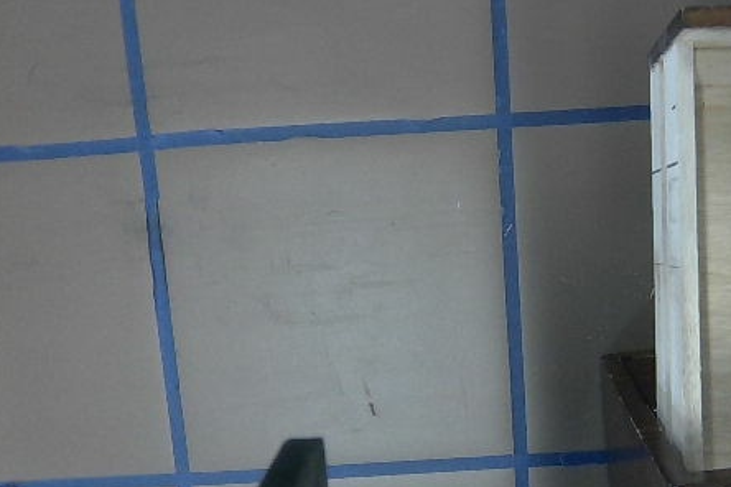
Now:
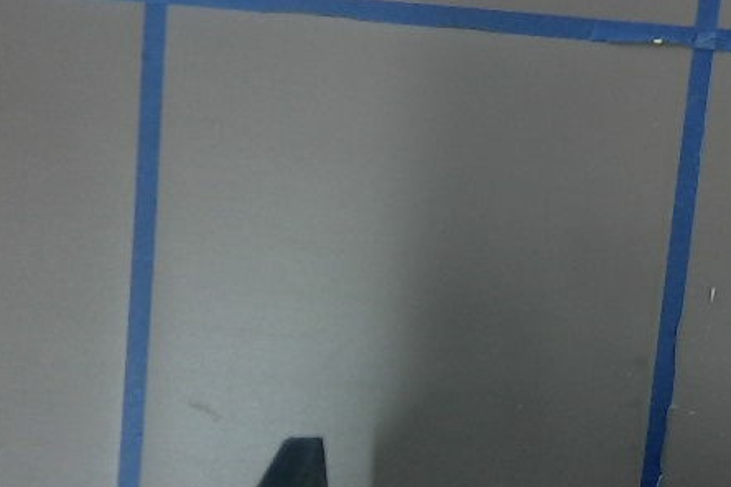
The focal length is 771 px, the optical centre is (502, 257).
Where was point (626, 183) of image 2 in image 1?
out of view
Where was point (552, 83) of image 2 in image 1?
out of view
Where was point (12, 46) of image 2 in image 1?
out of view
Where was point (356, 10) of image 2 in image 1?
out of view
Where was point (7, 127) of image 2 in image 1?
out of view
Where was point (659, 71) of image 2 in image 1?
out of view
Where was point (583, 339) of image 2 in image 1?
out of view
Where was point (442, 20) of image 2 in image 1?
out of view
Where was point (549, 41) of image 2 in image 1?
out of view
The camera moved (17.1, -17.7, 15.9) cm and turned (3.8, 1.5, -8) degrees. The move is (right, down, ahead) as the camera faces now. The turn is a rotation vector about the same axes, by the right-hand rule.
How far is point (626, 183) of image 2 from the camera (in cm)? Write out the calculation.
Match in image 1: out of view, so can't triangulate
Estimated depth ≈ 34.8 cm
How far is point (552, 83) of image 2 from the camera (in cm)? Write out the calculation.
Match in image 1: out of view, so can't triangulate
Estimated depth ≈ 34.4 cm
